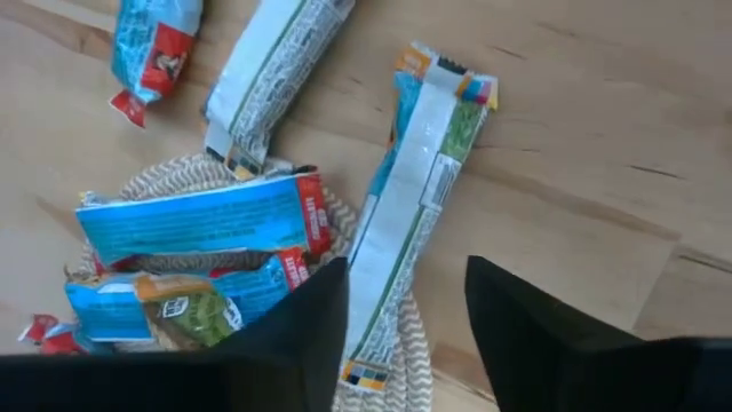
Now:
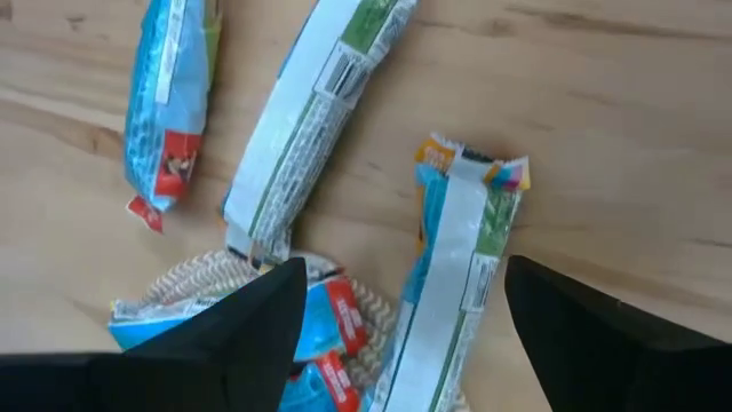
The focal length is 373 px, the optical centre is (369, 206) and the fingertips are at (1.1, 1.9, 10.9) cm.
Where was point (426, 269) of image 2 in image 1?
[392, 162]
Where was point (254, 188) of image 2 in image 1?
[240, 82]
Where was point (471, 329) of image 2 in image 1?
[428, 224]
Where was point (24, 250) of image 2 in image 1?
out of view
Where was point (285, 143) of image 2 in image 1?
[275, 38]
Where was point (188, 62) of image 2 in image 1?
out of view
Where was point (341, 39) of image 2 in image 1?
out of view
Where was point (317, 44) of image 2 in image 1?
out of view
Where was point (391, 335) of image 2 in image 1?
[353, 236]
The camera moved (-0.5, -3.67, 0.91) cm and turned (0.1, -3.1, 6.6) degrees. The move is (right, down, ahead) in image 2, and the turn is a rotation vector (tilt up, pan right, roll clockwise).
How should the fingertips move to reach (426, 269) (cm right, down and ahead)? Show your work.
In image 1: (392, 162)
Lens distortion: small
Corrected for the turn = (392, 162) rotated by (-0.1, 3.1, -6.6) degrees = (407, 159)
Parallax in y = 159 - 269 = -110 px
Pixels from centre = 159 - 206 = -47 px
Depth = (focal length * move down - pixels from centre * move ahead) / parallax = (373 * (-3.67) - (-47) * 0.91) / (-110) = (-1368.91 - (-42.77)) / (-110) = -1326.14 / (-110) = 12.1 cm
Right of the camera = (x - centre x) * depth / focal length = (426 - 369) * 12.1 / 373 = 1.8 cm
Down from the camera = (y - centre y) * depth / focal length = (269 - 206) * 12.1 / 373 = 2.0 cm
From the fingertips = (right, down, depth) - fingertips = (1.8, 2.0, 12.1) - (1.1, 1.9, 10.9) = (0.7, 0.1, 1.2) cm
Between the fingers? maybe
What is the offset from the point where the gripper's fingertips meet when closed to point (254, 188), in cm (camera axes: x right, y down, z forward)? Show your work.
In image 1: (240, 82)
Lens distortion: small
Corrected for the turn = (240, 82) rotated by (-0.1, 3.1, -6.6) degrees = (249, 99)
Parallax in y = 99 - 188 = -89 px
Pixels from centre = 99 - 206 = -107 px
Depth = (focal length * move down - pixels from centre * move ahead) / parallax = (373 * (-3.67) - (-107) * 0.91) / (-89) = (-1368.91 - (-97.37)) / (-89) = -1271.54 / (-89) = 14.3 cm
Right of the camera = (x - centre x) * depth / focal length = (254 - 369) * 14.3 / 373 = -4.4 cm
Down from the camera = (y - centre y) * depth / focal length = (188 - 206) * 14.3 / 373 = -0.7 cm
From the fingertips = (right, down, depth) - fingertips = (-4.4, -0.7, 14.3) - (1.1, 1.9, 10.9) = (-5.5, -2.6, 3.4) cm
Between the fingers? no
